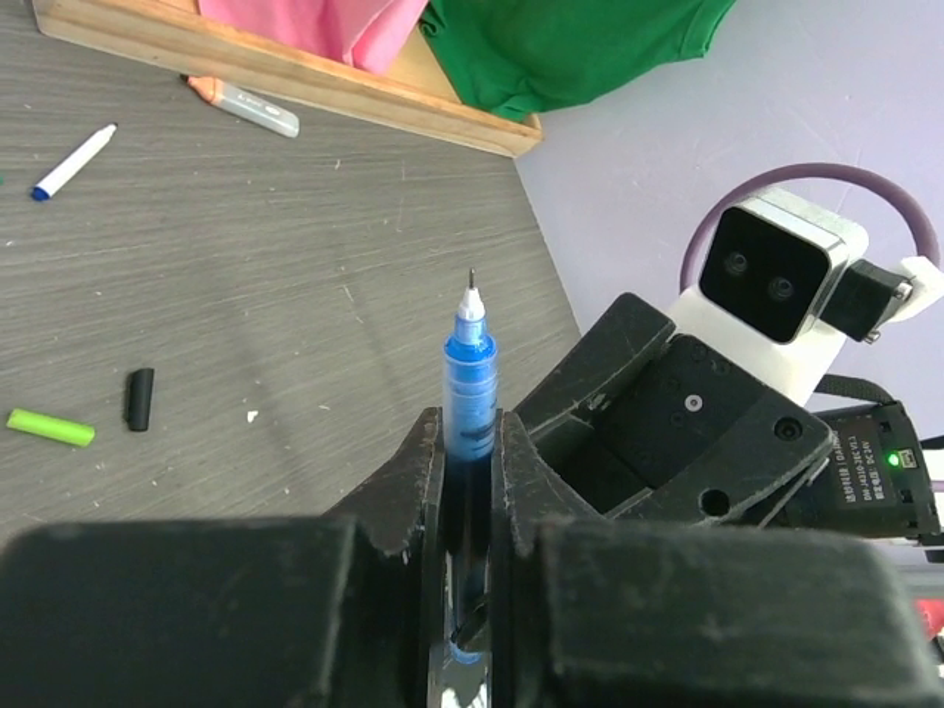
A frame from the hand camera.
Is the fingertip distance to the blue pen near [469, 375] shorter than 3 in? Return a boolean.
true
